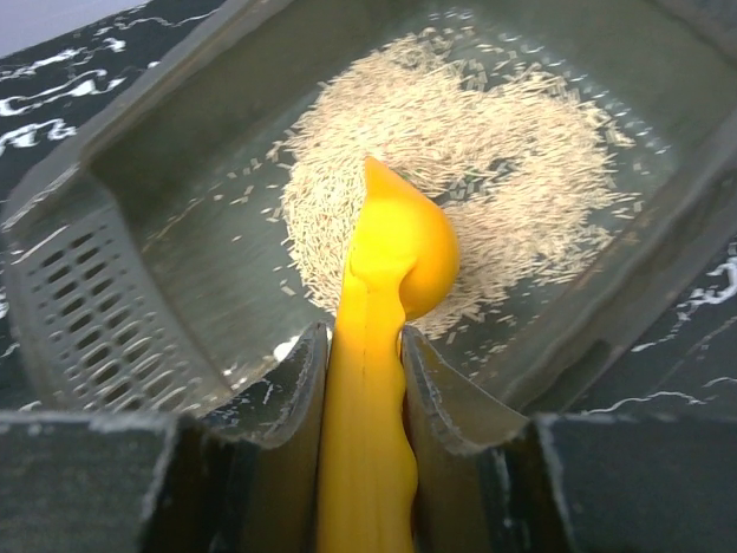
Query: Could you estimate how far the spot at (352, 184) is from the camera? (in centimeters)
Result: 29.1 cm
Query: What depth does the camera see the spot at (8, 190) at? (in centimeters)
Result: 35.9 cm
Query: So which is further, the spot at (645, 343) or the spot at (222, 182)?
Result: the spot at (222, 182)
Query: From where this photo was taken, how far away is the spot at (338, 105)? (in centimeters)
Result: 31.4 cm
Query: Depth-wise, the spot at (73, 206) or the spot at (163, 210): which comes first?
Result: the spot at (73, 206)
